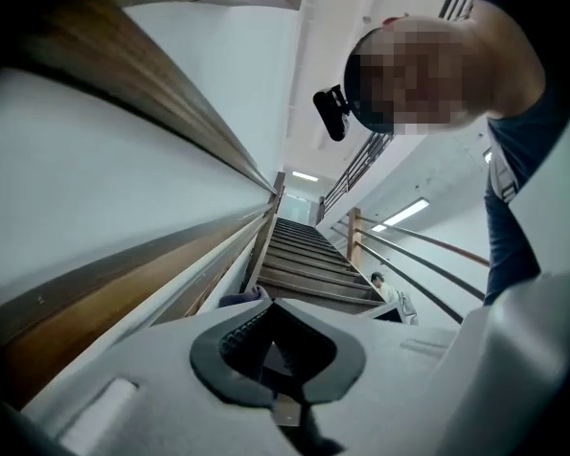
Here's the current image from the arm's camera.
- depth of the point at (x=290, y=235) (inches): 108.0
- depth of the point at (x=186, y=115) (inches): 4.5
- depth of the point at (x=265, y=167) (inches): 46.7
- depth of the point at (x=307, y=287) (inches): 47.2
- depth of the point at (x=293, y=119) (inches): 198.8
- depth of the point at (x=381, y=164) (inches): 70.5
